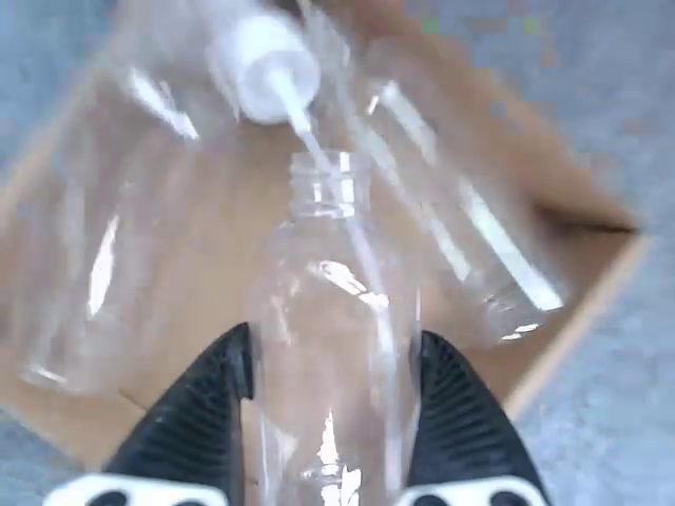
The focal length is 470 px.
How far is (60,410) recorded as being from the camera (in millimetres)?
151

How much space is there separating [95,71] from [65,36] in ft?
0.05

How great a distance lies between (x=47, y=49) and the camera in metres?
0.16

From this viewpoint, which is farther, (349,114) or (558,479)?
(558,479)

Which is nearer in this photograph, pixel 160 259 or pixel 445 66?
pixel 445 66

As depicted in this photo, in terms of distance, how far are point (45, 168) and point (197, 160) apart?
0.05 metres

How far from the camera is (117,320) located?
0.17m

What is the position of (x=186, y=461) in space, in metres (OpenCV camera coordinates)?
(-0.028, 0.035, 0.081)

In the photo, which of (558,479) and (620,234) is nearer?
(620,234)

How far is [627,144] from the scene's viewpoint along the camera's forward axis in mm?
181

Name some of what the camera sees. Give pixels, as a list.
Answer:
- clear bottle (322, 265)

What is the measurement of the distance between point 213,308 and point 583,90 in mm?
159

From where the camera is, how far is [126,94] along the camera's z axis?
0.541 feet

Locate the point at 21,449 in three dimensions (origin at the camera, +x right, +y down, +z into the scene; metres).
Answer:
(-0.122, 0.073, 0.175)

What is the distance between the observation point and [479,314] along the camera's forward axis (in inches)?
7.19

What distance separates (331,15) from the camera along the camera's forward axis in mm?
157

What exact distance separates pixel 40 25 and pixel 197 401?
14.5 centimetres

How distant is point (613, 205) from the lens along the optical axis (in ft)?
0.47
